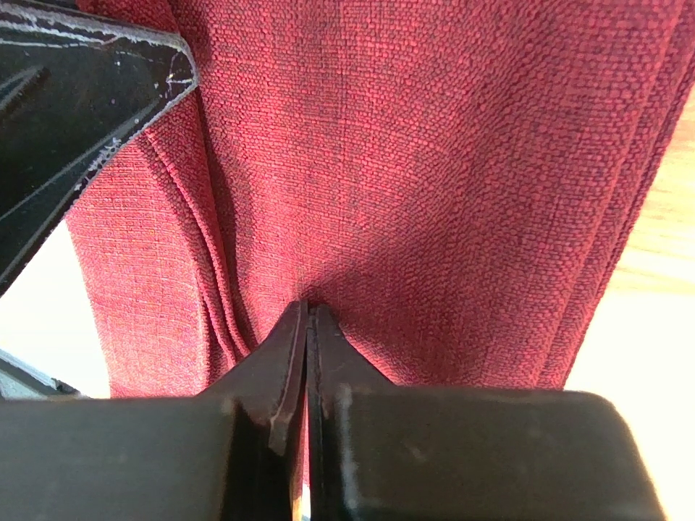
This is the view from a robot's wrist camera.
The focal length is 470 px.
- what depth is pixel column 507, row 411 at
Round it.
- 3 centimeters
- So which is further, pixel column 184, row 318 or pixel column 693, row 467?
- pixel column 184, row 318
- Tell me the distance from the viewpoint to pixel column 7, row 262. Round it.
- 9 centimeters
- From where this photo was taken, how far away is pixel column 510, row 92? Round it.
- 9 centimeters
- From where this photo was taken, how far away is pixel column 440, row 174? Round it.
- 10 centimeters
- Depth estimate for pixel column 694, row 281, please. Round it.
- 10 centimeters
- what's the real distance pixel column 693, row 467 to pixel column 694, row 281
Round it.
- 6 centimeters
